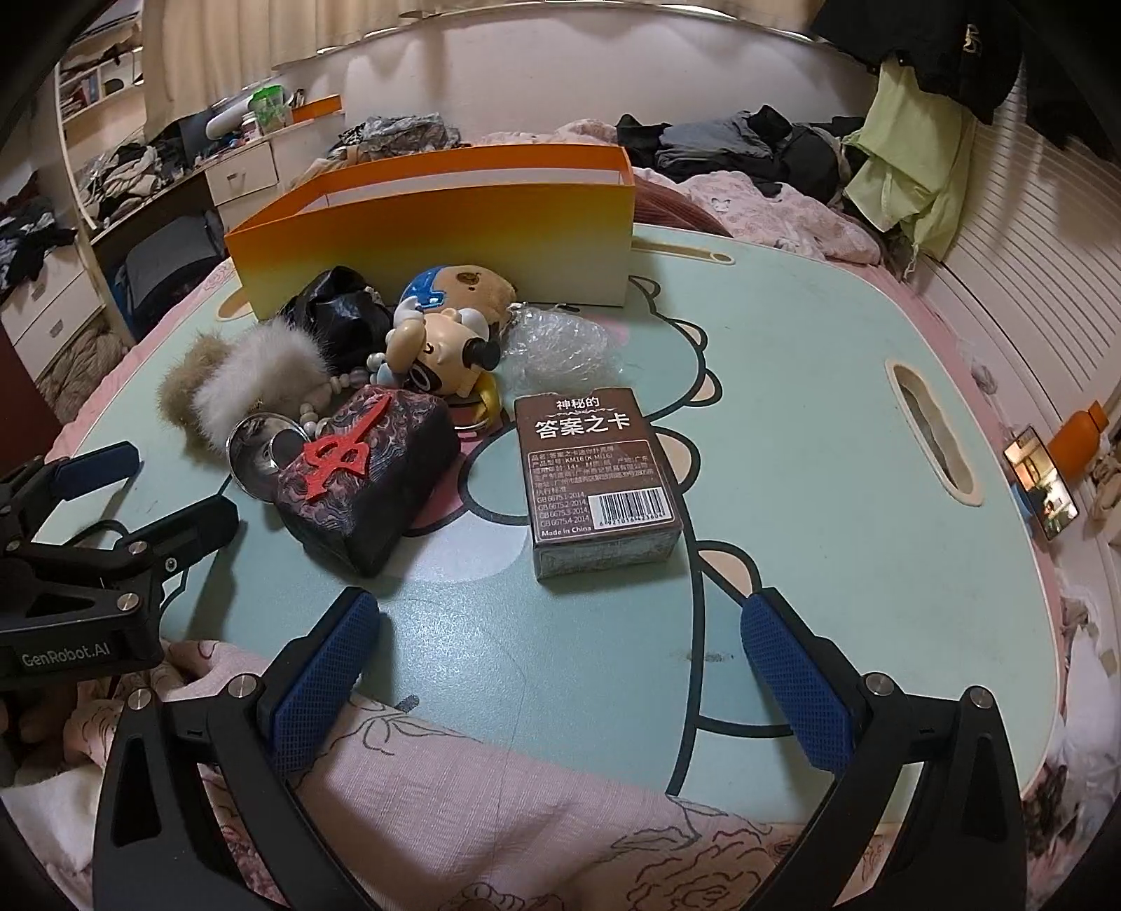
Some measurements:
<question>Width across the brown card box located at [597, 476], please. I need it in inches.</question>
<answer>1.6 in</answer>
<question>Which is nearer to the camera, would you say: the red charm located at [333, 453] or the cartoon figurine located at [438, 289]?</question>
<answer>the red charm</answer>
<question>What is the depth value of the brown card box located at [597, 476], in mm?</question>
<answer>117 mm</answer>
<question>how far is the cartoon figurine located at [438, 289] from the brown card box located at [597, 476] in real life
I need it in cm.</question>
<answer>10.9 cm</answer>
